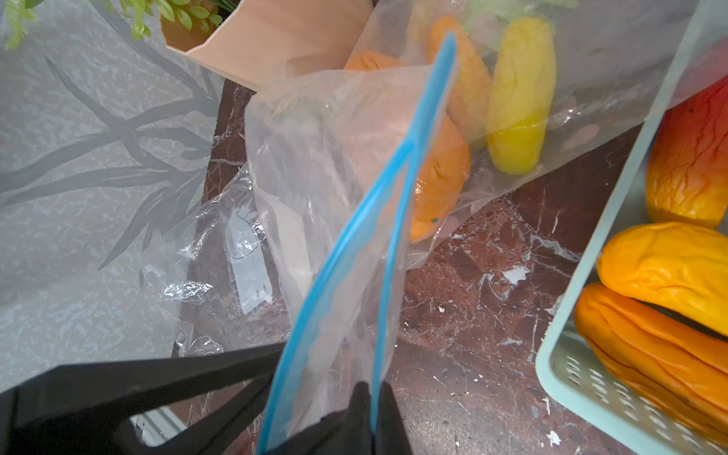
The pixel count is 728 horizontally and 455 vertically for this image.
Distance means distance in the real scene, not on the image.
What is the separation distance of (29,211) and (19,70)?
0.18m

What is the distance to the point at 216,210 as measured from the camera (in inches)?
20.72

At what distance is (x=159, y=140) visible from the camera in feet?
1.86

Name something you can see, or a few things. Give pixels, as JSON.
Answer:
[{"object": "zip-top bag", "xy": [335, 173]}, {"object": "fruit-filled bag", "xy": [518, 89]}]

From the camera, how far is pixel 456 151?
0.22 metres

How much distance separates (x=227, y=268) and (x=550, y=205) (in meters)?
0.46

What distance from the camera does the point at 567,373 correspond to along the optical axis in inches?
7.81

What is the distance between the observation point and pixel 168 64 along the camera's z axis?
55.9 cm

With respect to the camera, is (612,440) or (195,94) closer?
(612,440)

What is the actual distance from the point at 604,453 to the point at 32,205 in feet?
2.38

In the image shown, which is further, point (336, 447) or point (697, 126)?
point (697, 126)

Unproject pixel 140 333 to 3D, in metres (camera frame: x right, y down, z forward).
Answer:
(-0.423, 0.188, 0.588)

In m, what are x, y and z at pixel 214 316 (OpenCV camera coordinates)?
(-0.246, 0.137, 0.509)

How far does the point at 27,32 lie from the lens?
1.379 feet

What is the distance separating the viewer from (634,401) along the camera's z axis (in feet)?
0.64

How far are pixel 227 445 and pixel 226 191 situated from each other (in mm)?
439

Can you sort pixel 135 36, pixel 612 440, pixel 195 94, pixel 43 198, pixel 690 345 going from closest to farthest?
1. pixel 690 345
2. pixel 612 440
3. pixel 135 36
4. pixel 43 198
5. pixel 195 94

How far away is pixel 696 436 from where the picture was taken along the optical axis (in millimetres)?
178
